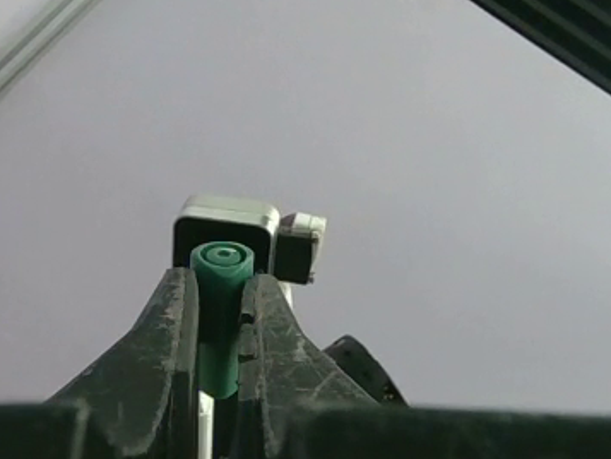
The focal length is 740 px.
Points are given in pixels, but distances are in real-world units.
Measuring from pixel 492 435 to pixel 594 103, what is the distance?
2.891ft

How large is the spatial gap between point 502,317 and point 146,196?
402mm

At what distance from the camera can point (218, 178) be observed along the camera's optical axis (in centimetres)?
82.6

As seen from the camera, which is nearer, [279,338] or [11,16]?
[279,338]

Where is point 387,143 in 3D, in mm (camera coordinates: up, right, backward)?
(97, 89, -837)

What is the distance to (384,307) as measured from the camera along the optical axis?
0.79 m

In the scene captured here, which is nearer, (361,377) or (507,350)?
(361,377)

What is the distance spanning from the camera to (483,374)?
2.541 ft

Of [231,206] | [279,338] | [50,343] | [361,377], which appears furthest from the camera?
[50,343]

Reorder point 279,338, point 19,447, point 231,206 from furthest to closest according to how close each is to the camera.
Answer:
point 231,206 > point 279,338 > point 19,447

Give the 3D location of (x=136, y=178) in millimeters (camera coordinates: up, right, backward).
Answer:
(57, -194, -827)

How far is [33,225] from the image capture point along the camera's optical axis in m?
0.81

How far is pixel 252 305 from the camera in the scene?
0.413 feet

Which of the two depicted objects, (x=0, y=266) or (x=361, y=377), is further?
(x=0, y=266)

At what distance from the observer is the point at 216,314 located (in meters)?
0.12

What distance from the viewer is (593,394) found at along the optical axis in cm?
77.1

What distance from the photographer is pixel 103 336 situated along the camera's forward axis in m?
0.78

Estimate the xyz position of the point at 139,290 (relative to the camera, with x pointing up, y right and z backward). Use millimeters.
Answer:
(-66, -181, -794)

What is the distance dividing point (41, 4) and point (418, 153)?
479 mm

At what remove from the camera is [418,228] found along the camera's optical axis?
813 mm

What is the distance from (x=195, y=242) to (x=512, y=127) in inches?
24.21

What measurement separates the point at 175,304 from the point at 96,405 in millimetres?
45

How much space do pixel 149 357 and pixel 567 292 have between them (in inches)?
29.71
